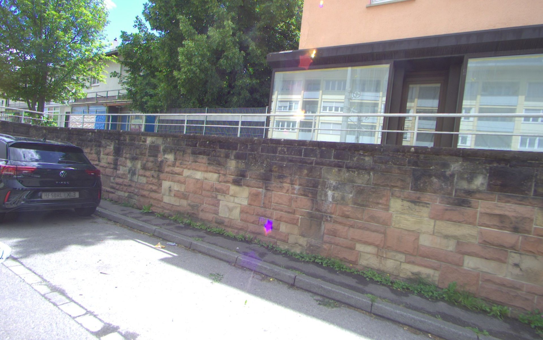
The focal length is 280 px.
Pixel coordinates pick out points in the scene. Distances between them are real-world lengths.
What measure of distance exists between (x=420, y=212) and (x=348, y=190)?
100 cm

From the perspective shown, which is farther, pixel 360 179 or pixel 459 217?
pixel 360 179

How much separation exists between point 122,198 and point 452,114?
734 cm

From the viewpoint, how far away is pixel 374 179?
4040 millimetres

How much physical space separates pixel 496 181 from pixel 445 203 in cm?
58

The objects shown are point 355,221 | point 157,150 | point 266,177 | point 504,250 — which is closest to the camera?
point 504,250

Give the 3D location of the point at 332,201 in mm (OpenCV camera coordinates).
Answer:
(931, 358, 4353)

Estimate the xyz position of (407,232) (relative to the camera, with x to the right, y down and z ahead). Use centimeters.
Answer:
(183, 72, 380)

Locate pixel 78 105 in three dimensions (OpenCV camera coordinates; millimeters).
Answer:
(-15442, -5492, 22171)

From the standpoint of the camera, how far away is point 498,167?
329 cm

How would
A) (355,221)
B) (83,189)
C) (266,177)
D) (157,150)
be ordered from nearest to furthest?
(355,221)
(266,177)
(83,189)
(157,150)

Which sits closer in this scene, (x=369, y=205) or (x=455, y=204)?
(x=455, y=204)

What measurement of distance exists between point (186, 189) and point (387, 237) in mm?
4098

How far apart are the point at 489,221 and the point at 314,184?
226 cm

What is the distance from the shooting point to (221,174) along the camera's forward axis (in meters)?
5.53

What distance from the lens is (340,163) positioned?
4.26 metres

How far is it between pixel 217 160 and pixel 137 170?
264cm

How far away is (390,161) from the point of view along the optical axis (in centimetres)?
390

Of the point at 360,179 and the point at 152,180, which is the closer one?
the point at 360,179

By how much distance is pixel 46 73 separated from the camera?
12954mm

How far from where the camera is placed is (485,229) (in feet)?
11.0

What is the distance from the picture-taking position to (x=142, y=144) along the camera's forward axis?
22.5 ft

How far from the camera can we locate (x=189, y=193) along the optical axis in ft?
19.6
